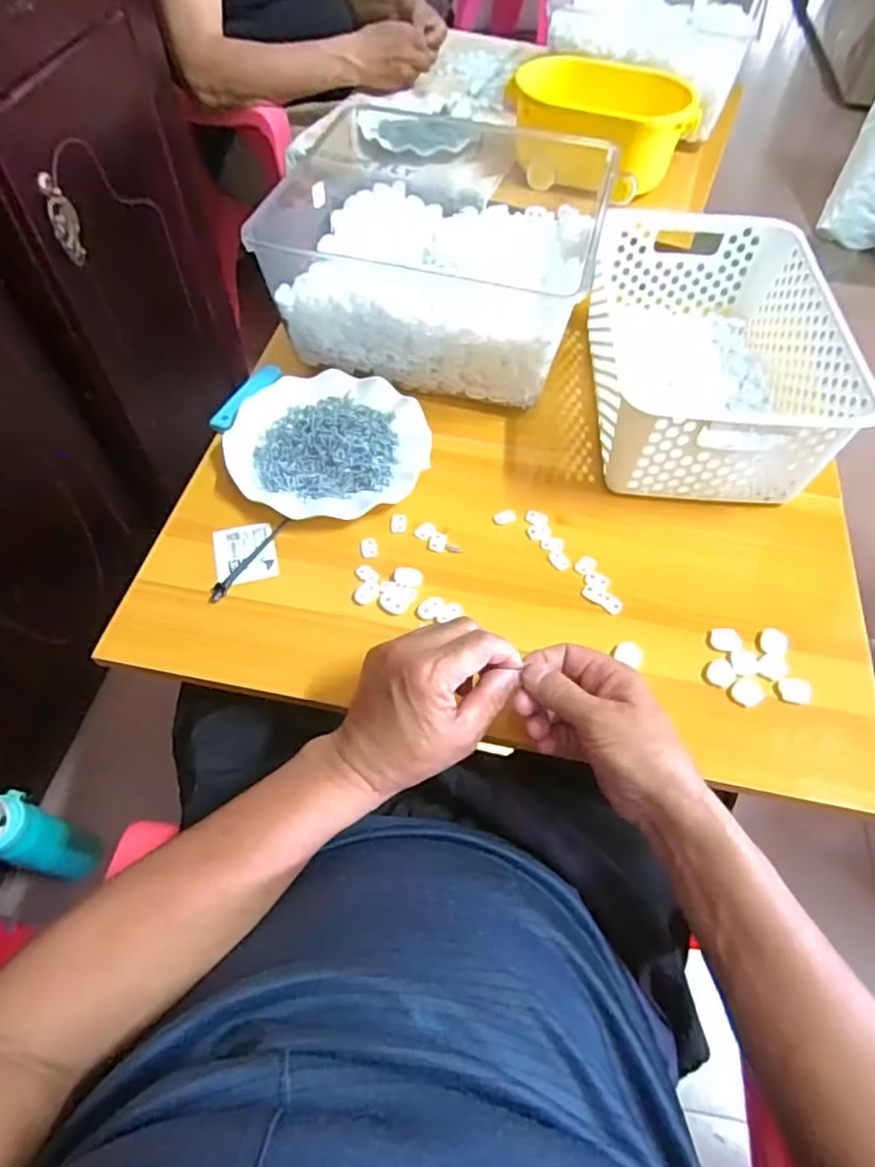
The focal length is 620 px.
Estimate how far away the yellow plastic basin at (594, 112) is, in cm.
86.6
